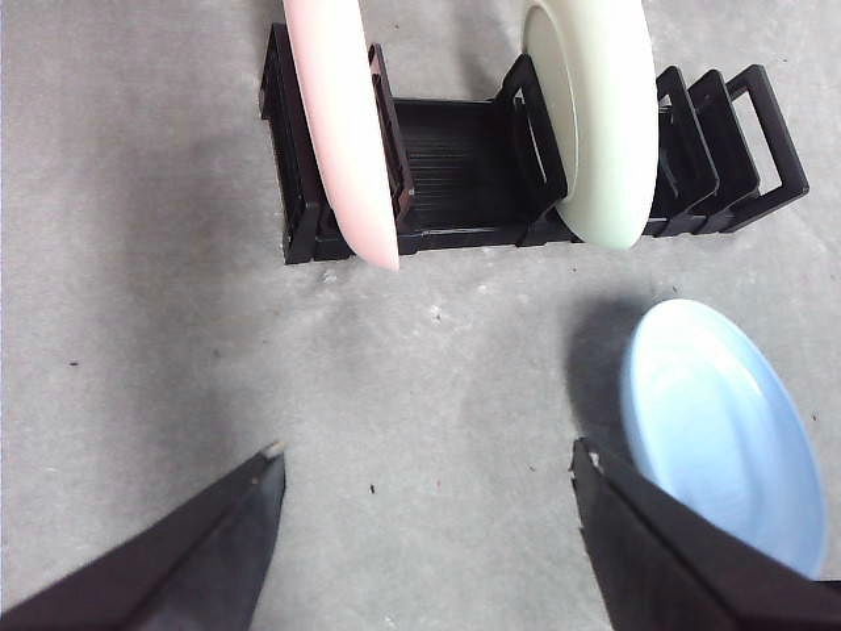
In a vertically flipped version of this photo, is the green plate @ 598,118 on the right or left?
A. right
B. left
A.
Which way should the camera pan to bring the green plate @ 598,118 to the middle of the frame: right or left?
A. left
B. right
B.
